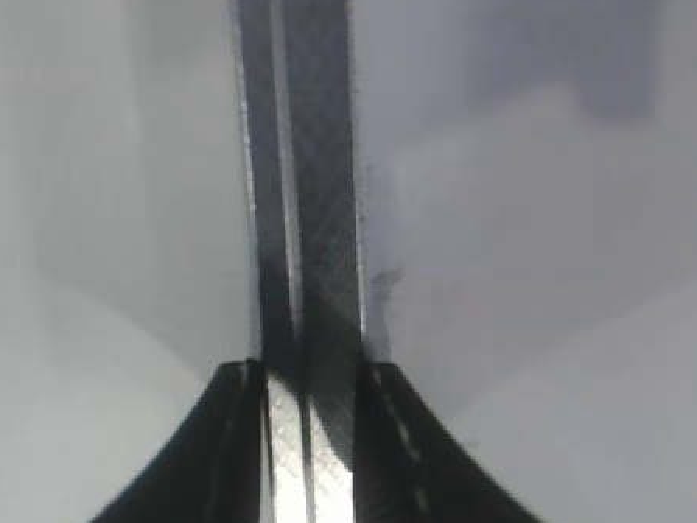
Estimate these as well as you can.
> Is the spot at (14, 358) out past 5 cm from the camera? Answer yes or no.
yes
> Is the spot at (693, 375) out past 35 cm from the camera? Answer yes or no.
no
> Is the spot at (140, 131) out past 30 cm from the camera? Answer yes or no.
no
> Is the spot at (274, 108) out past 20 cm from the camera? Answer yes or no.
no
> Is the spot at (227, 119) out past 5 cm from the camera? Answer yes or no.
yes
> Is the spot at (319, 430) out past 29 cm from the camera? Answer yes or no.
no
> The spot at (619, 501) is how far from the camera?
15 cm
